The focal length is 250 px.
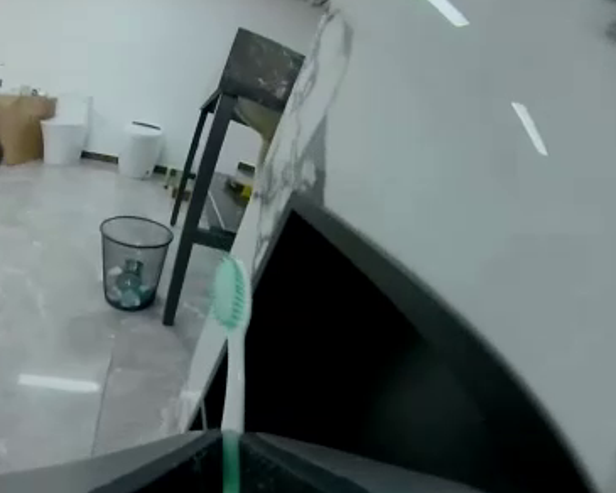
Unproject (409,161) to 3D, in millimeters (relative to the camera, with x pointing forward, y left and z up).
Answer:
(92, -36, 30)

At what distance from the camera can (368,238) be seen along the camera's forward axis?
0.099 metres

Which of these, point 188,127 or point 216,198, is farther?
point 188,127

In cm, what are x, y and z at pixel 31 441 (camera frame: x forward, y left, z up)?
(20.7, 53.4, -36.3)

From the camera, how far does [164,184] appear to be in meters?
2.283

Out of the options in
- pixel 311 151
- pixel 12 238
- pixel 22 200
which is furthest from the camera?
pixel 22 200

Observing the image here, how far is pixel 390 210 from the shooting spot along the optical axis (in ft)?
0.308

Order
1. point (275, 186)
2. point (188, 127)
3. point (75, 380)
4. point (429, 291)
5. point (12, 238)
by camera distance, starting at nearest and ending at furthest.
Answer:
1. point (429, 291)
2. point (275, 186)
3. point (75, 380)
4. point (12, 238)
5. point (188, 127)

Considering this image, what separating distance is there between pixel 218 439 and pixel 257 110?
712 mm

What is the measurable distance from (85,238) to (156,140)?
172.2cm

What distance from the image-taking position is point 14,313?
16.49 inches

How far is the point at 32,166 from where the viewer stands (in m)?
1.512

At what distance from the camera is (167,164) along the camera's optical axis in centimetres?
261.3

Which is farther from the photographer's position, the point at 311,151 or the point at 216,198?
the point at 216,198

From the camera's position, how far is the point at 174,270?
0.663 meters

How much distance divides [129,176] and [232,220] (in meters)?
2.093

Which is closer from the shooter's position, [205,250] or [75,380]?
[75,380]

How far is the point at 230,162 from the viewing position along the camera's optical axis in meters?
2.848

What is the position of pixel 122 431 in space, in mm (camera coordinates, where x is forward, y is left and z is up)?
(355, 390, -393)

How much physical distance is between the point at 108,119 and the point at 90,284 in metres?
2.450

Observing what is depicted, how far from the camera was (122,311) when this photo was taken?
665 millimetres

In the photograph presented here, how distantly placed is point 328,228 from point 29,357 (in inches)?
30.70

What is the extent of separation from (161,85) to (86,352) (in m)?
2.836
